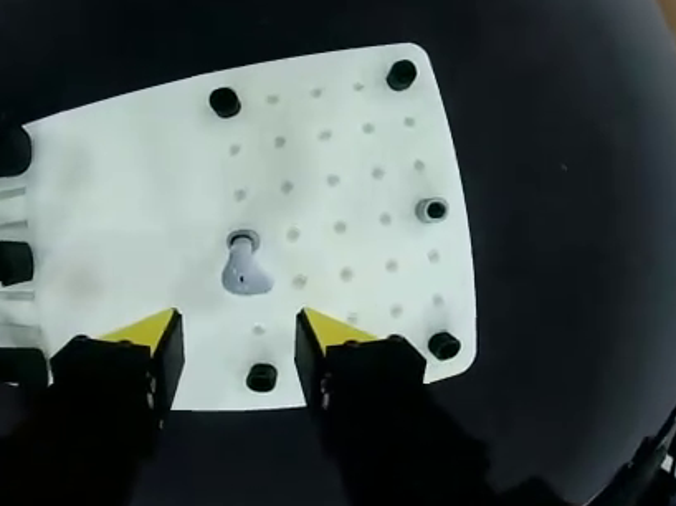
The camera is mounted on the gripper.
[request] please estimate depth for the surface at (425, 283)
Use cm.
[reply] about 15 cm
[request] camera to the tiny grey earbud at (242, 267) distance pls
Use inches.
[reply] about 5 in
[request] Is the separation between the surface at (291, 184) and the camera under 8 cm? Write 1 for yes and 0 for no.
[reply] 0
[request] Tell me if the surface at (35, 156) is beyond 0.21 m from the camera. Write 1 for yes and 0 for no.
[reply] 0
